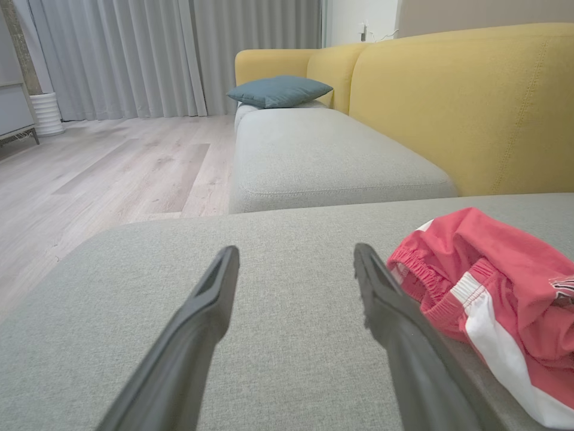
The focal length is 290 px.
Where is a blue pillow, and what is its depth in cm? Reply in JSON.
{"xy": [283, 91], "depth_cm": 163.5}
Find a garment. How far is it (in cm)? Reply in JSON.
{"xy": [550, 322], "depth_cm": 19.1}
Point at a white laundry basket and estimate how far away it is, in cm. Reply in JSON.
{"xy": [48, 127], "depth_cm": 263.0}
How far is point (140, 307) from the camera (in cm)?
29.6
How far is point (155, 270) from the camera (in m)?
0.350
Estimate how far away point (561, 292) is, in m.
0.183
